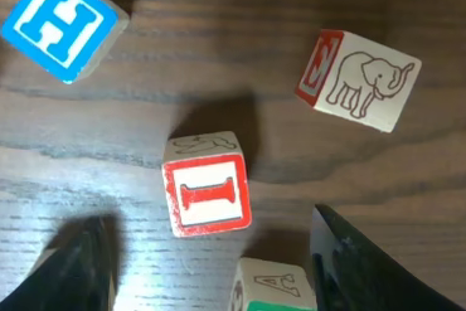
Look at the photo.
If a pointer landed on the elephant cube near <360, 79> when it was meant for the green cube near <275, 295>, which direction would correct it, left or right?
Left.

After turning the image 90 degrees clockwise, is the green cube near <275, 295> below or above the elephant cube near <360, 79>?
Above.

